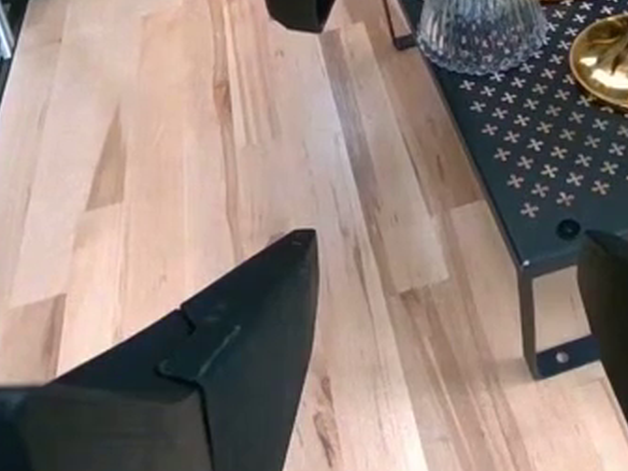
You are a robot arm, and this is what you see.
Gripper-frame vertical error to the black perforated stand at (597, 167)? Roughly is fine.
down: 43 mm
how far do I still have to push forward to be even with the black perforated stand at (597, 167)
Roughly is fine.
around 148 mm
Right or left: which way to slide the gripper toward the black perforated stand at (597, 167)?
right
